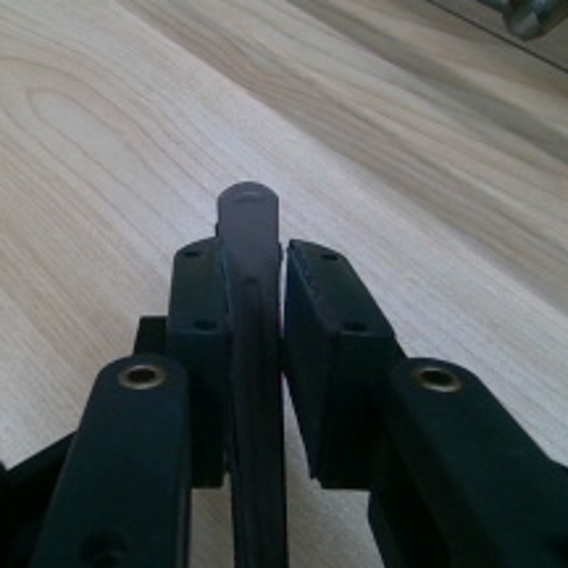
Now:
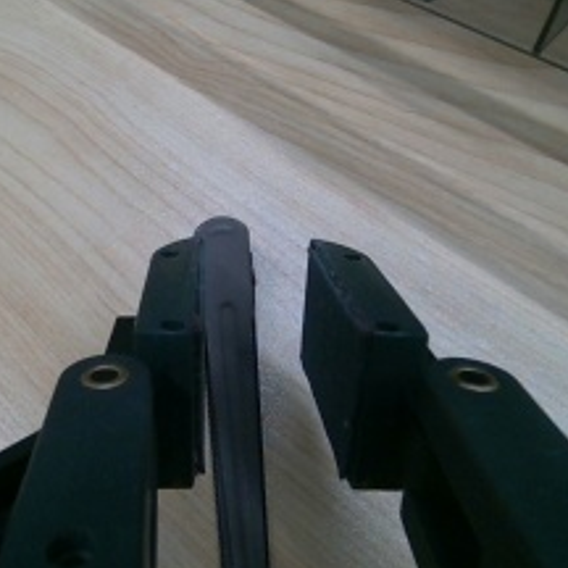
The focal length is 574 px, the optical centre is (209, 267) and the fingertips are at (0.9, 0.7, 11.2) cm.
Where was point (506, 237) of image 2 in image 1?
out of view
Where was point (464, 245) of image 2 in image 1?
[533, 281]
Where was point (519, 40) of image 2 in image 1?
out of view
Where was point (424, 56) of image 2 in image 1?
[493, 85]
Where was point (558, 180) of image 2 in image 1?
out of view
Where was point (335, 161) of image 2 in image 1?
[405, 187]
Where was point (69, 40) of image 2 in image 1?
[137, 44]
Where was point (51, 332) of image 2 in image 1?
[121, 340]
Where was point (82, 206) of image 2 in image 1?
[152, 213]
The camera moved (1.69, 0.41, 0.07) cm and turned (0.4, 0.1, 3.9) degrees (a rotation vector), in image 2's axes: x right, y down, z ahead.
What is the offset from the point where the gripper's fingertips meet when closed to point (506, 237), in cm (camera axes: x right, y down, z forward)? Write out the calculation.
In image 1: out of view, so can't triangulate
Depth by eye ≈ 13.6 cm
Right of the camera = (x - centre x) × depth / focal length = (506 - 209) × 13.6 / 574 = 7.0 cm
Down from the camera = (y - centre y) × depth / focal length = (237 - 267) × 13.6 / 574 = -0.7 cm
Offset = (right, down, depth) - fingertips = (7.0, -0.7, 13.6) - (0.9, 0.7, 11.2) = (6.1, -1.4, 2.4) cm
If I closed now, would that point be between the fingertips? no
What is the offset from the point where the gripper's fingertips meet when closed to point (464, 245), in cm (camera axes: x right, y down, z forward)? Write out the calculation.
In image 1: (533, 281)
Lens distortion: small
Corrected for the turn = (533, 281) rotated by (-0.4, -0.1, -3.9) degrees = (532, 263)
Parallax in x = 532 - 464 = 68 px
Pixels from centre = 532 - 209 = 323 px
Depth = (focal length × move right - pixels from centre × move ahead) / parallax = (574 × 1.69 - 323 × 0.07) / 68 = (970.06 - 22.61) / 68 = 947.45 / 68 = 13.9 cm
Right of the camera = (x - centre x) × depth / focal length = (464 - 209) × 13.9 / 574 = 6.2 cm
Down from the camera = (y - centre y) × depth / focal length = (245 - 267) × 13.9 / 574 = -0.5 cm
Offset = (right, down, depth) - fingertips = (6.2, -0.5, 13.9) - (0.9, 0.7, 11.2) = (5.3, -1.2, 2.7) cm
If I closed now, would that point be between the fingertips? no
